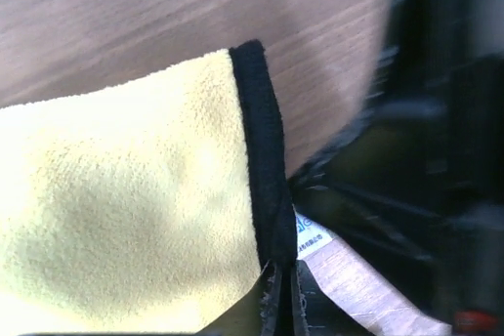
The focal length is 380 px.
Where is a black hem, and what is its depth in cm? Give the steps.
Pixel: (273, 209)
Opposite edges: (247, 155), (283, 150)
Span in the image = √((283 − 247)² + (155 − 150)²) = 36 px
Physical span ≈ 1.4 cm
Depth = focal length × physical span ÷ span in the image = 380 × 1.4 ÷ 36 = 14.8 cm
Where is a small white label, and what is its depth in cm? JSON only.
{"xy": [314, 236], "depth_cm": 17.7}
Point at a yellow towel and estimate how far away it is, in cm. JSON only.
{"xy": [121, 217], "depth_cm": 14.7}
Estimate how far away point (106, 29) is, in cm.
14.6
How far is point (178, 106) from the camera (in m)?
0.15
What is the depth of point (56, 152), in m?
0.14
